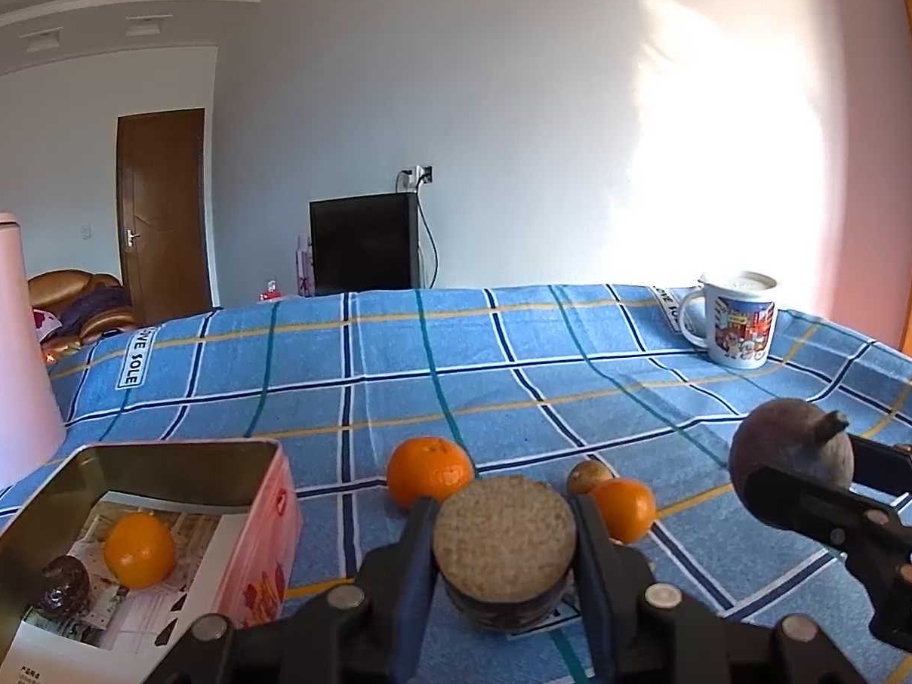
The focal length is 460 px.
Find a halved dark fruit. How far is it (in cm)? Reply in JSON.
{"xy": [504, 545], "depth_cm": 10.1}
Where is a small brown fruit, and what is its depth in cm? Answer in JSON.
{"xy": [587, 477], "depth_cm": 23.8}
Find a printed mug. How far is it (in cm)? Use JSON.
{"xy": [737, 322], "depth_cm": 44.7}
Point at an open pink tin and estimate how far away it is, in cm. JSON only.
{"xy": [269, 534], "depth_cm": 17.2}
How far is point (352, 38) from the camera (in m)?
1.70
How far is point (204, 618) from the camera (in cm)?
6.5
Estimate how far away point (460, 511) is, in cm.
10.8
